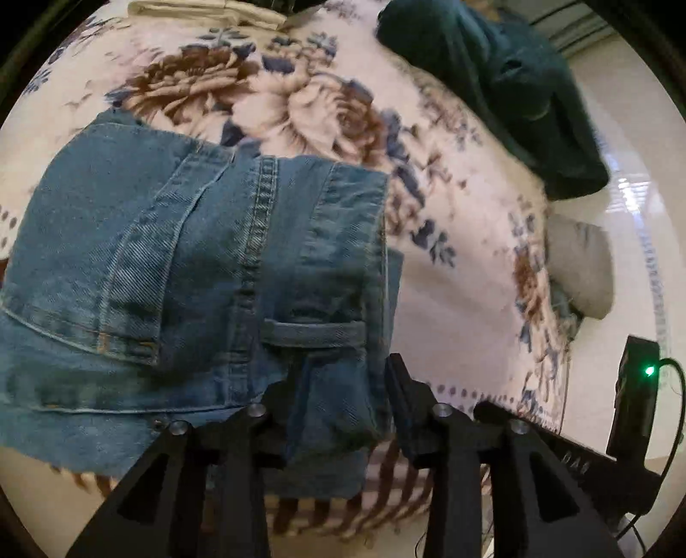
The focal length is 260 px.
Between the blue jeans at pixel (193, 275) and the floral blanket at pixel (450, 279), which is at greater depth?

The floral blanket

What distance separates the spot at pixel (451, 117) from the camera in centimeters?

41.1 centimetres

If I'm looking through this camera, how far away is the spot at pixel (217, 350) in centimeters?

13.8 centimetres

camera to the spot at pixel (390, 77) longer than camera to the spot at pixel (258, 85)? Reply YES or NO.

YES

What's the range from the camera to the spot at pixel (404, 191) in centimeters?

30.0 centimetres

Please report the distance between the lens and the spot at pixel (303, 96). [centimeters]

26.2 centimetres

